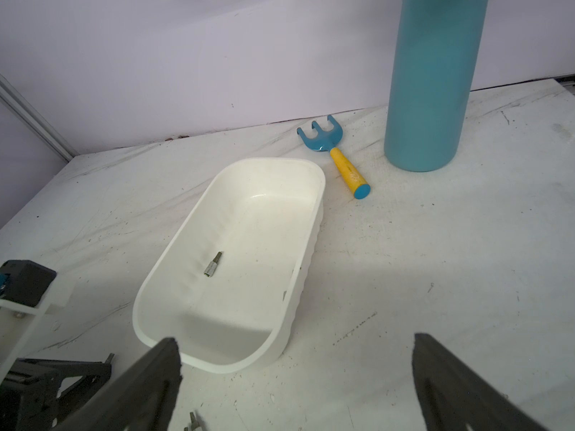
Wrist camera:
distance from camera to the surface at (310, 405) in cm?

21.7 centimetres.

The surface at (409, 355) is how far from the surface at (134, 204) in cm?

50.5 centimetres.

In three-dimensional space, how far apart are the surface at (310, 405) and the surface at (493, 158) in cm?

37.3 centimetres.

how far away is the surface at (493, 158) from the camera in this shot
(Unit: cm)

33.0 centimetres.

